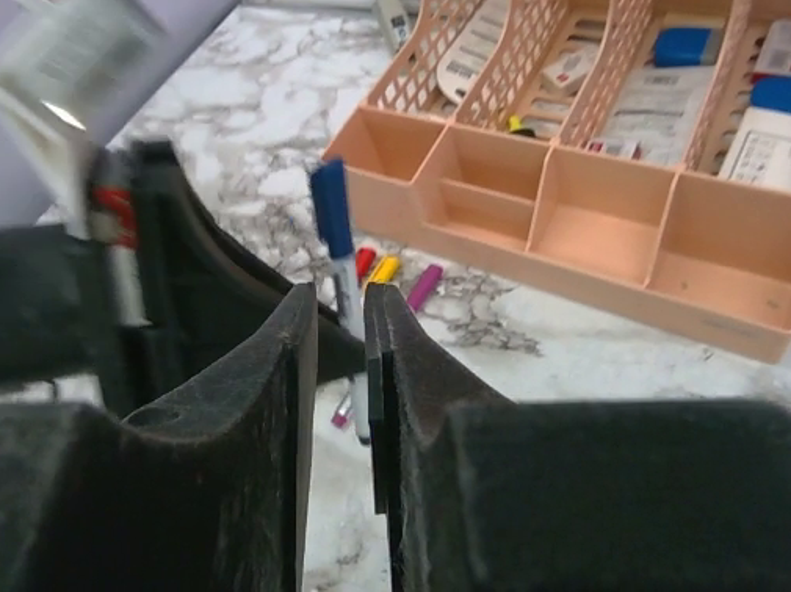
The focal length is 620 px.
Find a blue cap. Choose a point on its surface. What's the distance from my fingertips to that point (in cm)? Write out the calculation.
Where the fingertips would meet: pixel (342, 294), depth ≈ 14.9 cm
Blue cap: pixel (328, 184), depth ≈ 23.5 cm
Ahead = object depth − fingertip depth = 23.5 − 14.9 = 8.6 cm
Right of the fingertips ≈ -0.9 cm
Down from the fingertips ≈ -3.2 cm
Straight-line distance = √(ahead² + right² + down²) = √(8.6² + (-0.9)² + (-3.2)²) = 9.2 cm
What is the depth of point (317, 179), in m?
0.235
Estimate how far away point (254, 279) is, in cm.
23.1
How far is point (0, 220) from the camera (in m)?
0.669
